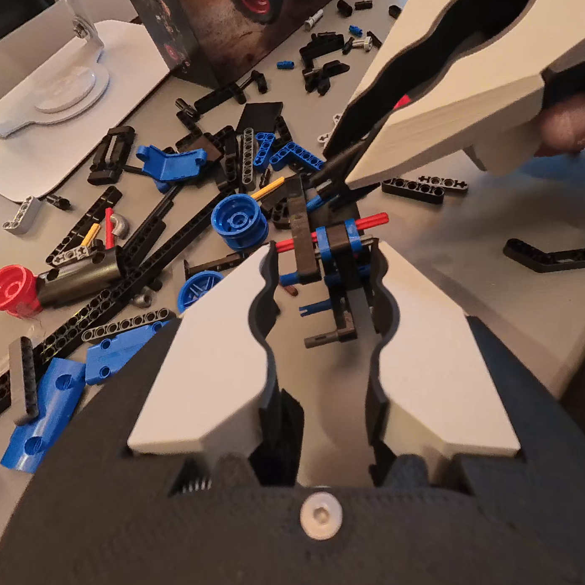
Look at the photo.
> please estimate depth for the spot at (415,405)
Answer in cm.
6.8 centimetres
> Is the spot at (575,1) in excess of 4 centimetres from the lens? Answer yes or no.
yes
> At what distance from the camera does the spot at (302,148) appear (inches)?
9.7 inches
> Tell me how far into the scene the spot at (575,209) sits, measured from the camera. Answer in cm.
17.3 centimetres
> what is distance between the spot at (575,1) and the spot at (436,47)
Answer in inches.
1.5 inches
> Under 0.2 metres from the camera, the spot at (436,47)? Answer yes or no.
yes
